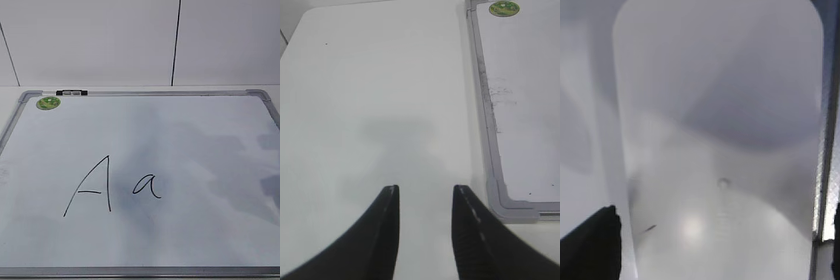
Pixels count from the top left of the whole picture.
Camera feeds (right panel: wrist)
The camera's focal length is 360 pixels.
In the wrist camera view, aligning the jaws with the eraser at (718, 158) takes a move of 0.2 centimeters to the left and 2.2 centimeters up.
